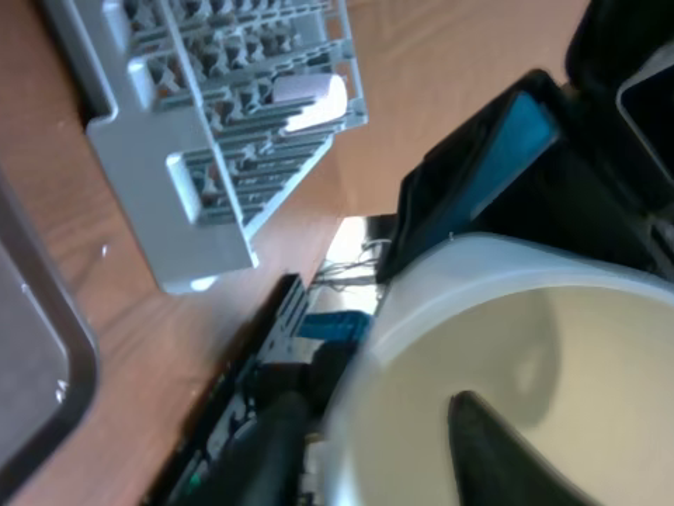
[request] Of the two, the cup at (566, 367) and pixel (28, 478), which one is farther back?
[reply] Pixel (28, 478)
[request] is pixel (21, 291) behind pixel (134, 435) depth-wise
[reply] No
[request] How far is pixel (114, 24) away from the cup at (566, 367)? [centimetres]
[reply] Roughly 34.7 cm
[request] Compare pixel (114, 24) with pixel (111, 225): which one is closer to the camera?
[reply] Pixel (114, 24)
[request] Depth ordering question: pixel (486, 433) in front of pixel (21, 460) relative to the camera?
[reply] Yes
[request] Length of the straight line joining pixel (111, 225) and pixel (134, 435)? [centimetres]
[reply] Roughly 17.4 cm
